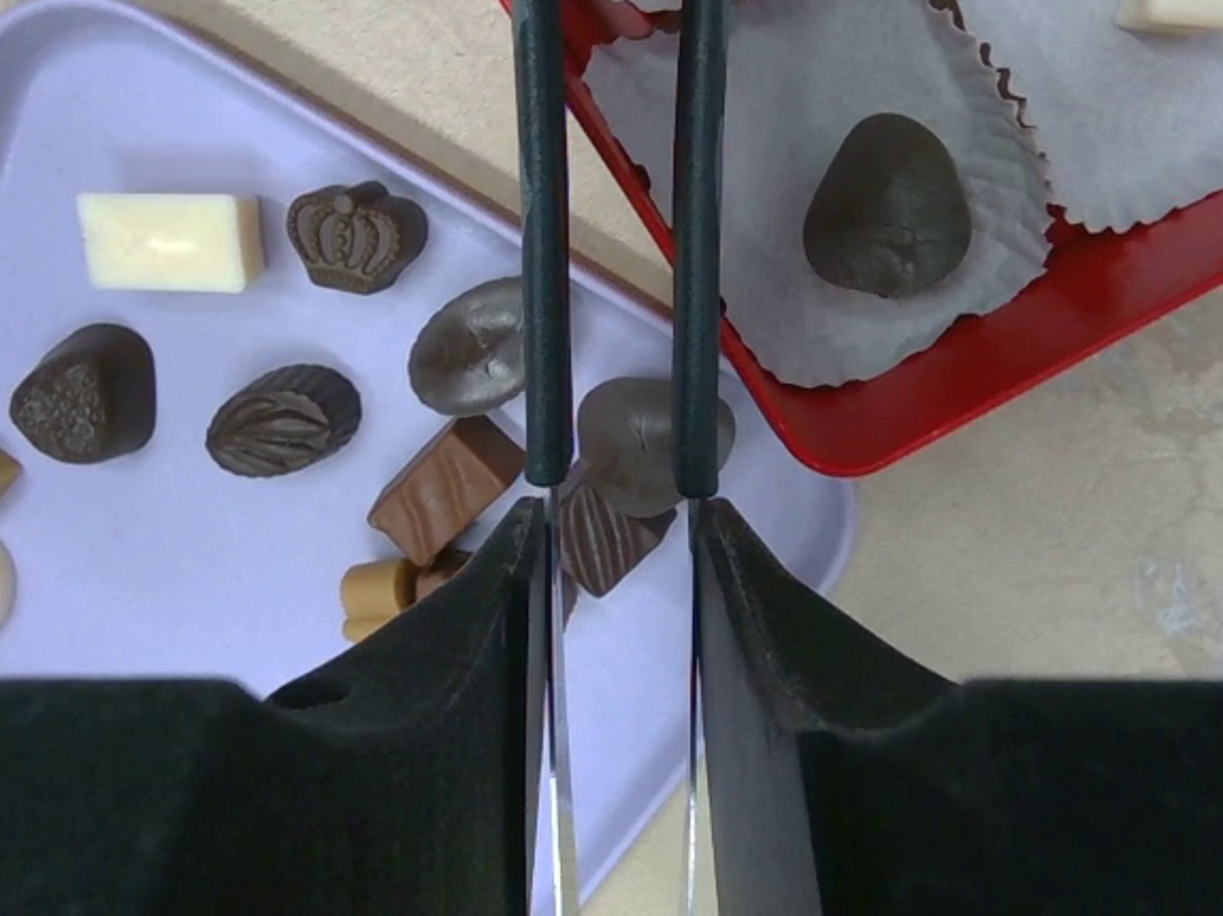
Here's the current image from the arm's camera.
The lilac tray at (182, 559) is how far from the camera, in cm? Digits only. 24
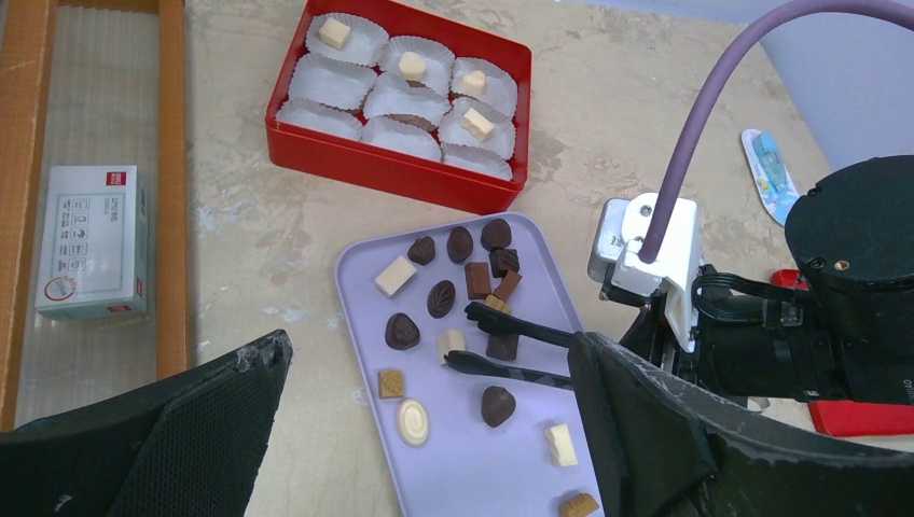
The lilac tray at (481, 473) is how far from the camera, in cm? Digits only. 39
